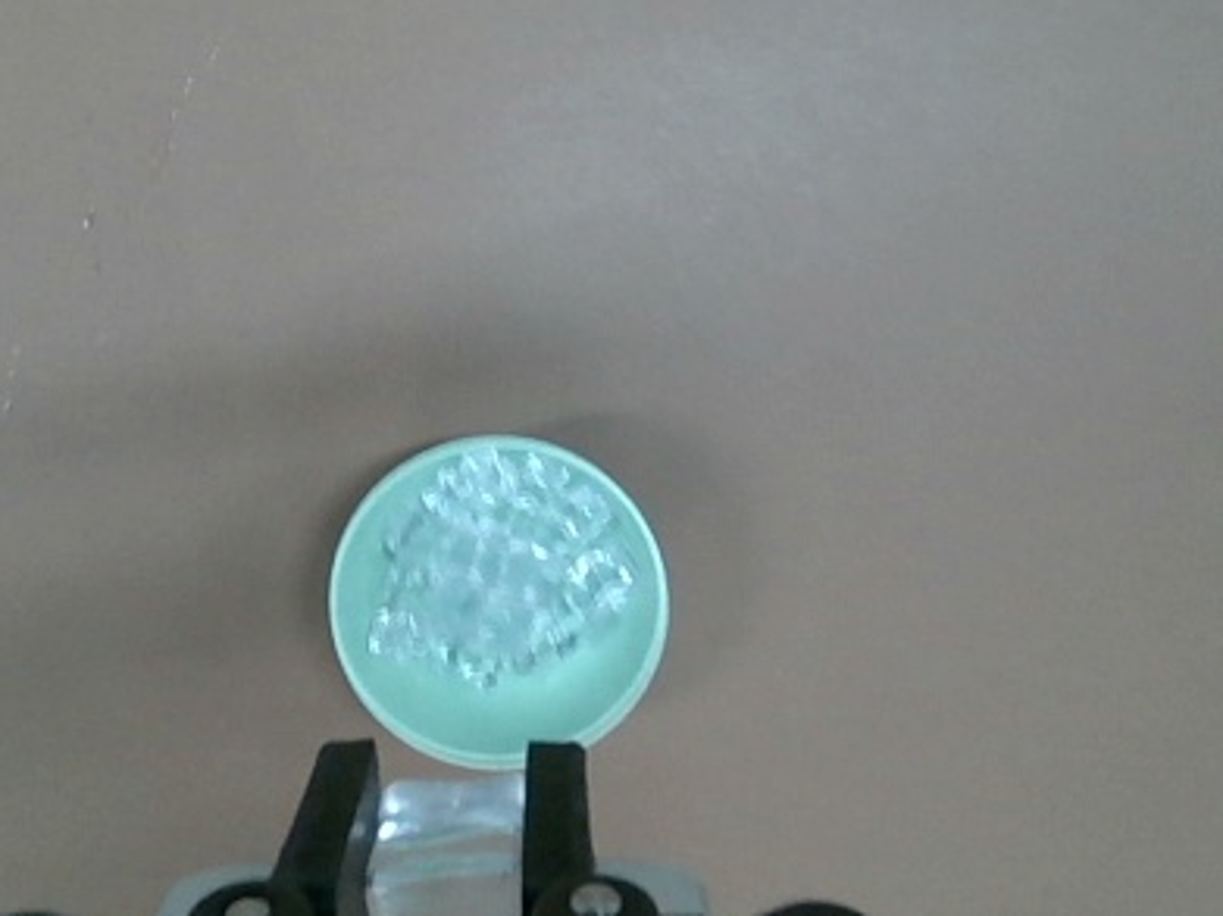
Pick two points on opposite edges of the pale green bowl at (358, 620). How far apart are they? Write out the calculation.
Real size ~ 13.7 cm
Edges: (335, 653), (657, 550)
Apparent size = sqrt((657 - 335)**2 + (653 - 550)**2) = 338 px
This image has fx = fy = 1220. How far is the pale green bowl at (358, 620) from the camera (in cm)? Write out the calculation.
Depth = focal length * real size / apparent size = 1220 * 13.7 / 338 = 49.4 cm
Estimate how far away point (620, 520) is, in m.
0.499
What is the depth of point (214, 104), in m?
0.511
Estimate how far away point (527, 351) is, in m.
0.521
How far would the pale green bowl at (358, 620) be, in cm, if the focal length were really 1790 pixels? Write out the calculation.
Depth = focal length * real size / apparent size = 1790 * 13.7 / 338 = 72.6 cm
